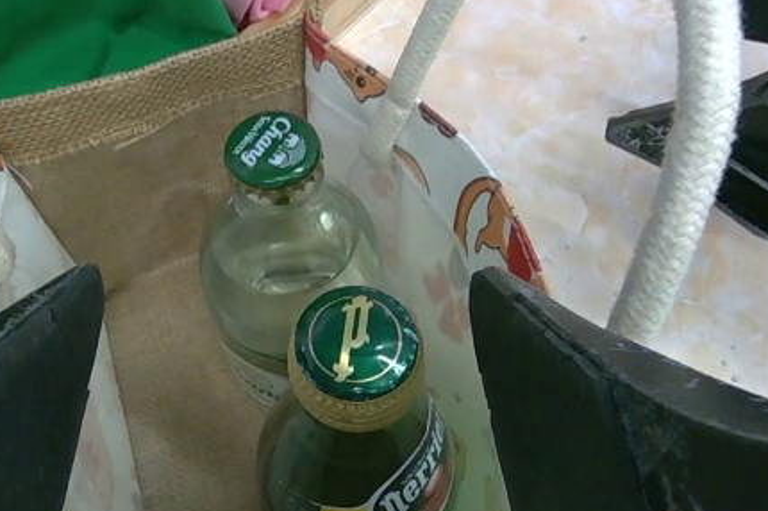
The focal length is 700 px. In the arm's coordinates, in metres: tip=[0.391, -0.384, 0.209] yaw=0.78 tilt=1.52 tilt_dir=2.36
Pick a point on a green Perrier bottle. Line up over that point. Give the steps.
Green Perrier bottle: at (361, 465)
Spot straight below the gripper: (344, 503)
Error right in the picture ≈ 0.012 m
Error up in the picture ≈ -0.025 m (measured in the arm's xy plane; from this camera angle, the point appears above the landing spot)
Picture right, in the arm's axes = (cos(yaw), sin(yaw)) = (cos(0.78), sin(0.78)) = (0.711, 0.703)
Picture up, in the arm's axes = (-sin(yaw), cos(yaw)) = (-0.703, 0.711)
Move = error right × picture right + error up × picture up = 0.012 × (0.711, 0.703) + (-0.025) × (-0.703, 0.711) = (0.026, -0.009) m
Target = tip + move = (0.391, -0.384) + (0.026, -0.009) = (0.417, -0.393) m
Distance to move = √(0.026² + (-0.009)²) = 0.028 m
Lined up already (within 0.02 m)? 0.028 ≥ 0.02, so no
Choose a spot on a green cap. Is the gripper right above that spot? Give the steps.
Green cap: at (274, 150)
Spot straight below the gripper: (344, 503)
Error right in the picture ≈ -0.006 m
Error up in the picture ≈ 0.049 m
Picture right, in the arm's axes = (cos(yaw), sin(yaw)) = (cos(0.78), sin(0.78)) = (0.711, 0.703)
Picture up, in the arm's axes = (-sin(yaw), cos(yaw)) = (-0.703, 0.711)
Move = error right × picture right + error up × picture up = -0.006 × (0.711, 0.703) + 0.049 × (-0.703, 0.711) = (-0.039, 0.031) m
Target = tip + move = (0.391, -0.384) + (-0.039, 0.031) = (0.352, -0.353) m
Distance to move = √((-0.039)² + 0.031²) = 0.050 m
Lined up (within 0.02 m)? 0.050 ≥ 0.02, so no
